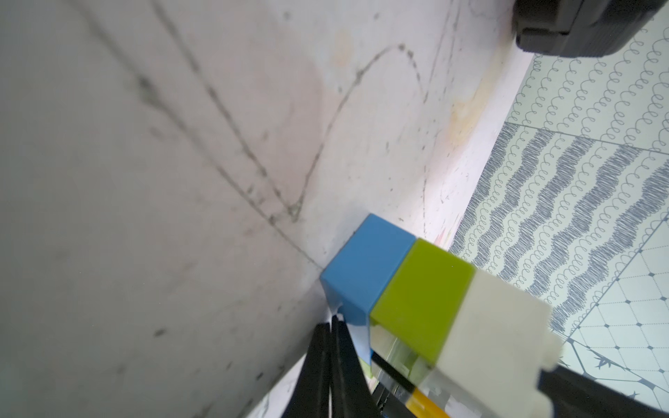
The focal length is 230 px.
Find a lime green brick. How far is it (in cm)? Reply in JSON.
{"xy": [416, 307], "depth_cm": 6.8}
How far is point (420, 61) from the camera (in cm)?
7.7
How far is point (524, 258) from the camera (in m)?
0.515
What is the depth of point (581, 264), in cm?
45.8
